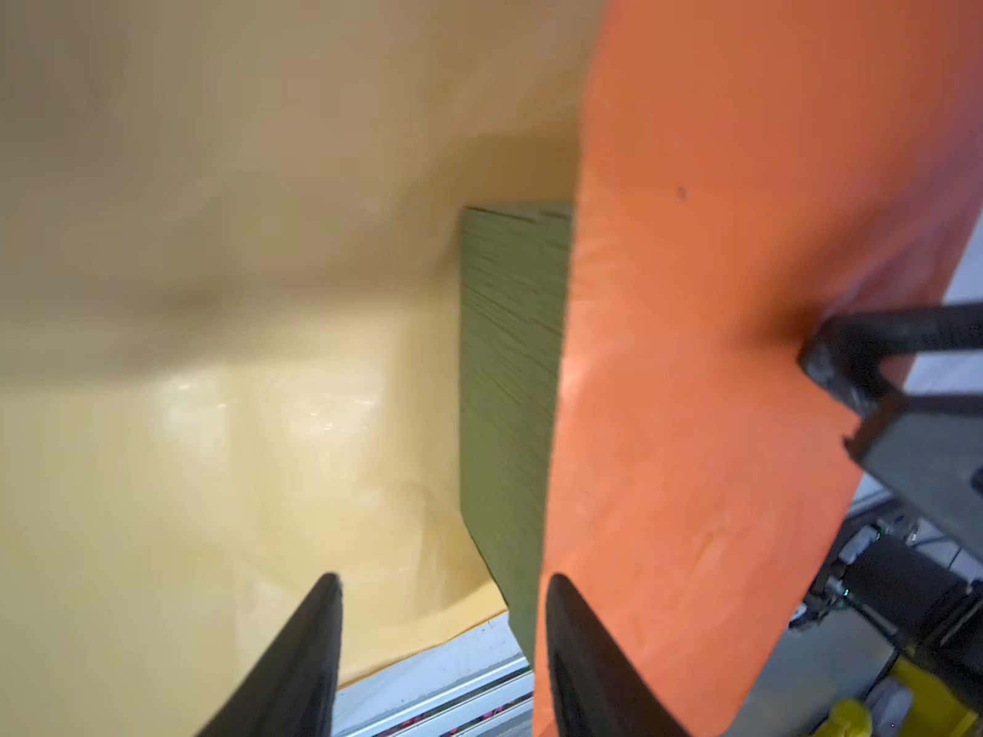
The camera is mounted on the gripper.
fingertips to the wrapping paper @ (168, 190), full move in tool frame pls
Give it in metres.
left: 0.075, up: 0.077 and forward: 0.056
